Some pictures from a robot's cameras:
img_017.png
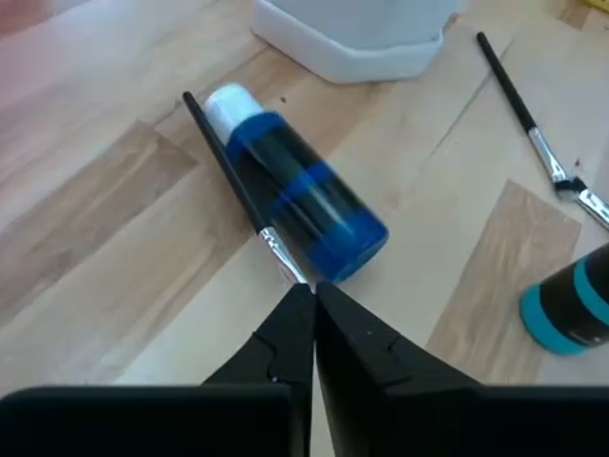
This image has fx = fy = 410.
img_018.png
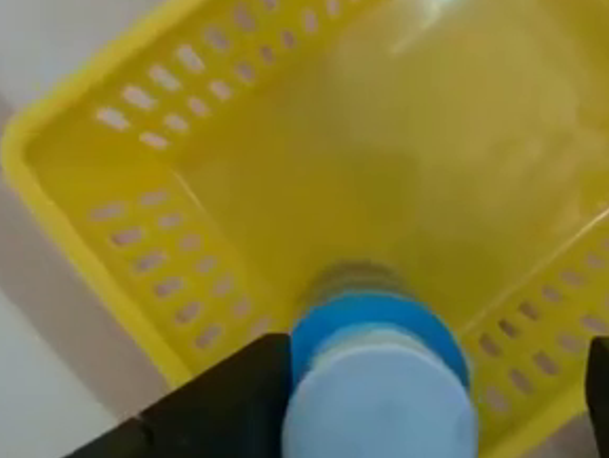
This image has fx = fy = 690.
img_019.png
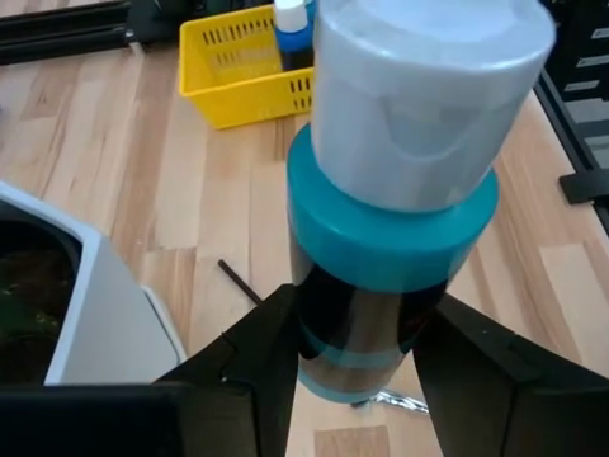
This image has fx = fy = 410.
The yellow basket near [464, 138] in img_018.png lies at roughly 0.19 m from the camera.
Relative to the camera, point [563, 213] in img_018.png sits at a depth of 0.19 m.
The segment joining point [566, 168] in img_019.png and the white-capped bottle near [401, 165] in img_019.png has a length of 0.36 m.
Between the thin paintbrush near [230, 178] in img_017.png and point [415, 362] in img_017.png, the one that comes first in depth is point [415, 362] in img_017.png.
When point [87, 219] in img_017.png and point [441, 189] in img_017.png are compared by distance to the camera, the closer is point [87, 219] in img_017.png.
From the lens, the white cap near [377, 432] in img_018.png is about 0.09 m away.
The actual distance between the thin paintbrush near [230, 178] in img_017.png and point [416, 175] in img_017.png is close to 0.11 m.
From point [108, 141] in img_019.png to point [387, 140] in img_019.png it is 0.44 m.
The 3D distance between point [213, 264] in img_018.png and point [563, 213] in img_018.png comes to 0.10 m.
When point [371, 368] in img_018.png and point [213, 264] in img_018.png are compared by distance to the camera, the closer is point [371, 368] in img_018.png.
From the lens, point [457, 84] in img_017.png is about 0.28 m away.
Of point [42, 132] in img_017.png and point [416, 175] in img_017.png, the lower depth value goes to point [42, 132] in img_017.png.
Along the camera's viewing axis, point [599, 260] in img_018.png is 0.17 m out.
